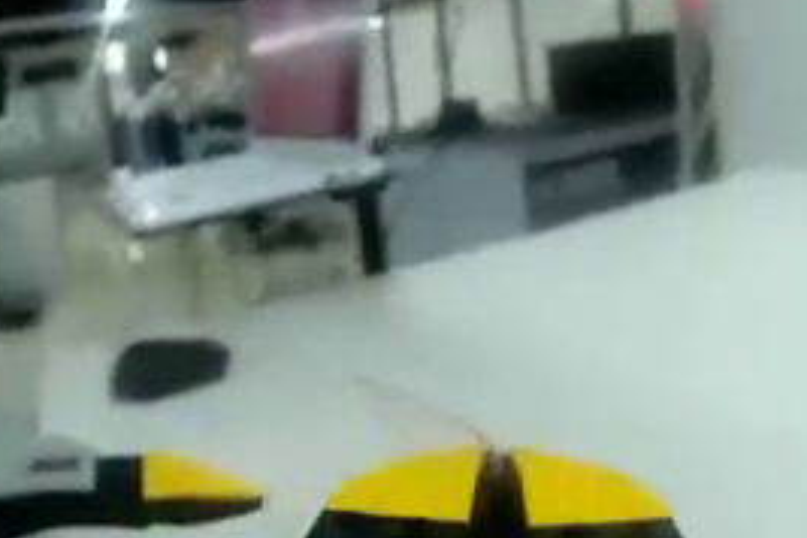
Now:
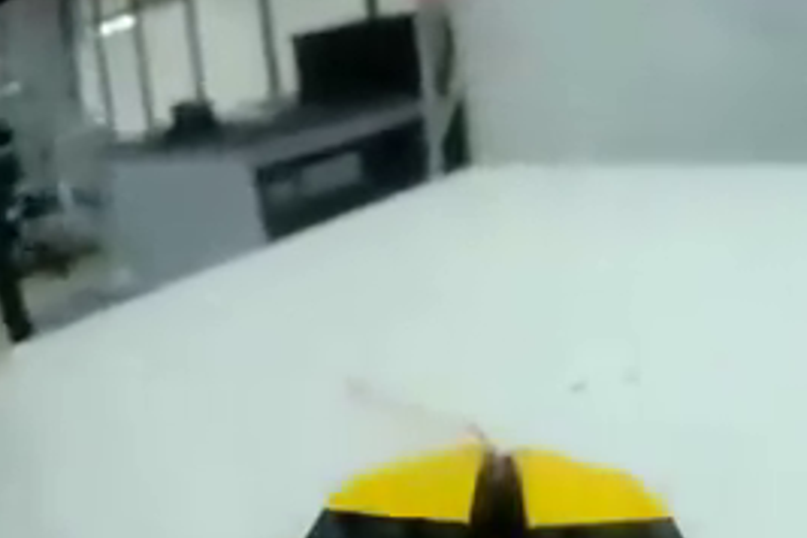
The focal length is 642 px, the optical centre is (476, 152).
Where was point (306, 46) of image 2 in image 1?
[559, 57]
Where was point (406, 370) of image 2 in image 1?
[757, 285]
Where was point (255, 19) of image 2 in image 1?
[507, 28]
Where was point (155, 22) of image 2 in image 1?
[405, 25]
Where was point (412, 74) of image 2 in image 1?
[669, 89]
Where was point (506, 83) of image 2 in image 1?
[754, 104]
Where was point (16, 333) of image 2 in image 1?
[375, 263]
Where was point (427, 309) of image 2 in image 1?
[758, 254]
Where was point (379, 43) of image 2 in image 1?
[634, 59]
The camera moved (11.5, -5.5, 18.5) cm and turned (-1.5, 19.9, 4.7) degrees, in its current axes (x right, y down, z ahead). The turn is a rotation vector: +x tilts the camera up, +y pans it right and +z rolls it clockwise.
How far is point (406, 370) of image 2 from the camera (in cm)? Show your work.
In image 1: (757, 285)
Lens distortion: too large to triangulate
Estimated depth: about 42.0 cm
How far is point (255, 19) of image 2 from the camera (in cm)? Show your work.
In image 1: (507, 28)
Lens distortion: too large to triangulate
Estimated depth: about 432.8 cm
